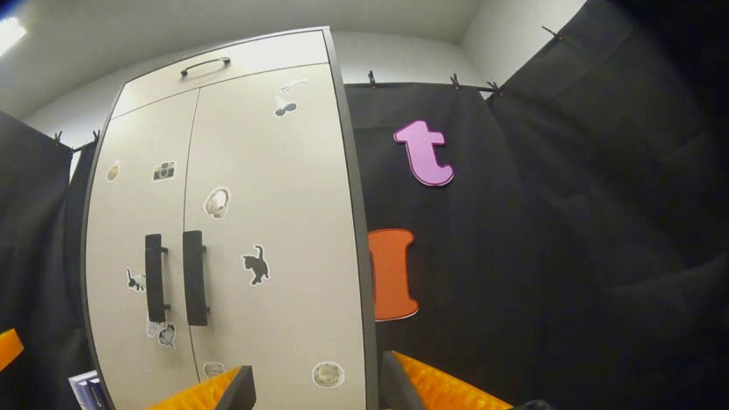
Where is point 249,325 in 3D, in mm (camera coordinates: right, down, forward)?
(-149, 182, 320)

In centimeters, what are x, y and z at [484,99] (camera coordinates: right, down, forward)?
(58.9, -57.9, 117.7)

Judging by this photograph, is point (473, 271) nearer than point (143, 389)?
No

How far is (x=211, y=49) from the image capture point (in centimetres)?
50.4

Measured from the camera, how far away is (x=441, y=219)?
0.928m

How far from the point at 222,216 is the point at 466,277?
2.583ft

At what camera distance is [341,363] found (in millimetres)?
314

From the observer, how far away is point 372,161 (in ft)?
3.170

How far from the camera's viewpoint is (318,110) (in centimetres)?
43.1

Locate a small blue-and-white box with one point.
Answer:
[86,394]

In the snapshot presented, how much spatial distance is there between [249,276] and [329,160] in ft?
0.713

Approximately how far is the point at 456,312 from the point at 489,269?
7.89 inches

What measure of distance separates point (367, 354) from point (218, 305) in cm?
22.0

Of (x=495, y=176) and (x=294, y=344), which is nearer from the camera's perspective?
(x=294, y=344)

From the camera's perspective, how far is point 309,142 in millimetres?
409

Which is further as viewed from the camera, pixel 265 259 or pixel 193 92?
pixel 193 92

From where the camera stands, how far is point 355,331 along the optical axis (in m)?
0.330

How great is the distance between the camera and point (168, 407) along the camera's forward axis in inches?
2.47
